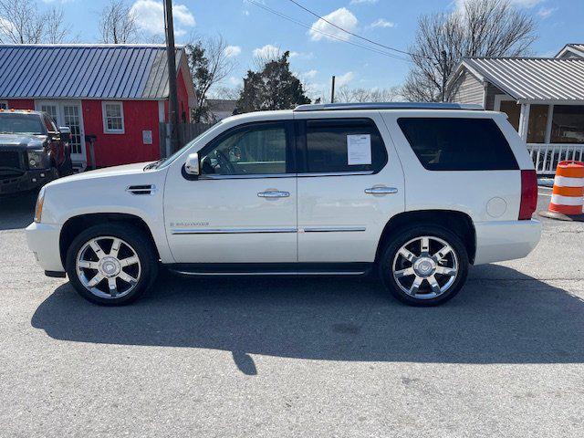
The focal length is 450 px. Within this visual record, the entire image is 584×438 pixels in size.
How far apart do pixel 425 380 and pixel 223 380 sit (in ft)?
4.65

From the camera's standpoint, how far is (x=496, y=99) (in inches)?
731

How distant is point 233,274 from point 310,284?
1075mm

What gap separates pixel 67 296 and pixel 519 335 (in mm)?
4379

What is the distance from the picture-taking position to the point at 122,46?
18266 mm

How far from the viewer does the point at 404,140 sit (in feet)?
14.0

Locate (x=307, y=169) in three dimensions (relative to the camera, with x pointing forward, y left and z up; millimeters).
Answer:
(4250, -151, 470)

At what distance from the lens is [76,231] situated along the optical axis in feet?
14.9

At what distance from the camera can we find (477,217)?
4.29 meters

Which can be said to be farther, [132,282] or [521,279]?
[521,279]

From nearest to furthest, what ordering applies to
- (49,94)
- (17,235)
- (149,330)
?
(149,330), (17,235), (49,94)

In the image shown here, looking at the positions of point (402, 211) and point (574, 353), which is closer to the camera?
point (574, 353)

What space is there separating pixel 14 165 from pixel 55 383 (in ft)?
23.3

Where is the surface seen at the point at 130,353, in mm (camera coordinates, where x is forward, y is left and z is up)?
(3518, 1260, -1053)

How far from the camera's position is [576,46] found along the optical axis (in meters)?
21.5

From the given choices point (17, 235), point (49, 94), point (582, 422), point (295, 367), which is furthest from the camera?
point (49, 94)

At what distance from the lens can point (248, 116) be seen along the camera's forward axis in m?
4.36

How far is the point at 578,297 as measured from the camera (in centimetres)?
473

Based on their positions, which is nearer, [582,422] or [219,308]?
[582,422]

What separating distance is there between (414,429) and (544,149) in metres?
14.9

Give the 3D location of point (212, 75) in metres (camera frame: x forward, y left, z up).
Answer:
(36.78, 6.53, 11.76)

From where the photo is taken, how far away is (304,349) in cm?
358

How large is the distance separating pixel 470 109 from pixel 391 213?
1323 mm
